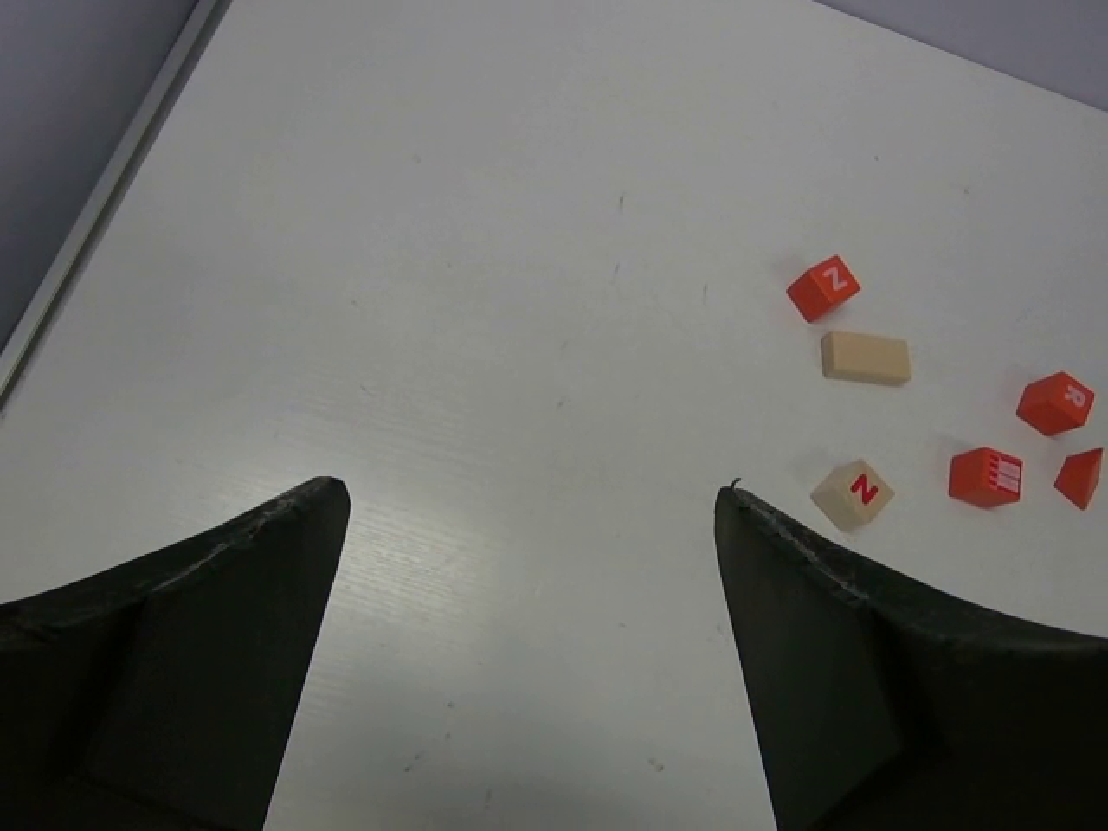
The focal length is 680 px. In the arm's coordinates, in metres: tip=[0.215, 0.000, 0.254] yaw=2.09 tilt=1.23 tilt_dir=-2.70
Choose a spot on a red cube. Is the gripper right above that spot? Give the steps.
Red cube: pixel (987, 476)
Where the gripper would land: (450, 594)
Gap right in the image ≈ 0.336 m
Gap up in the image ≈ 0.078 m
Image right, in the arm's axes = (cos(yaw), sin(yaw)) = (cos(2.09), sin(2.09)) = (-0.496, 0.868)
Image up, in the arm's axes = (-sin(yaw), cos(yaw)) = (-0.868, -0.496)
Move = gap right × image right + gap up × image up = 0.336 × (-0.496, 0.868) + 0.078 × (-0.868, -0.496) = (-0.234, 0.253) m
Target = tip + move = (0.215, 0.000) + (-0.234, 0.253) = (-0.019, 0.253) m
Distance to move = √((-0.234)² + 0.253²) = 0.345 m
Lined up (within 0.02 m)? 0.345 ≥ 0.02, so no
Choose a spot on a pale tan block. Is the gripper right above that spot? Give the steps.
Pale tan block: pixel (871, 359)
Where the gripper would land: (450, 594)
Gap right in the image ≈ 0.273 m
Gap up in the image ≈ 0.159 m
Image right, in the arm's axes = (cos(yaw), sin(yaw)) = (cos(2.09), sin(2.09)) = (-0.496, 0.868)
Image up, in the arm's axes = (-sin(yaw), cos(yaw)) = (-0.868, -0.496)
Move = gap right × image right + gap up × image up = 0.273 × (-0.496, 0.868) + 0.159 × (-0.868, -0.496) = (-0.273, 0.158) m
Target = tip + move = (0.215, 0.000) + (-0.273, 0.158) = (-0.058, 0.158) m
Distance to move = √((-0.273)² + 0.158²) = 0.315 m
Lined up (within 0.02 m)? 0.315 ≥ 0.02, so no
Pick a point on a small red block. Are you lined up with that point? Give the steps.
Small red block: pixel (824, 286)
Where the gripper would land: (450, 594)
Gap right in the image ≈ 0.234 m
Gap up in the image ≈ 0.202 m
Image right, in the arm's axes = (cos(yaw), sin(yaw)) = (cos(2.09), sin(2.09)) = (-0.496, 0.868)
Image up, in the arm's axes = (-sin(yaw), cos(yaw)) = (-0.868, -0.496)
Move = gap right × image right + gap up × image up = 0.234 × (-0.496, 0.868) + 0.202 × (-0.868, -0.496) = (-0.291, 0.103) m
Target = tip + move = (0.215, 0.000) + (-0.291, 0.103) = (-0.076, 0.103) m
Distance to move = √((-0.291)² + 0.103²) = 0.309 m
Lined up (within 0.02 m)? 0.309 ≥ 0.02, so no
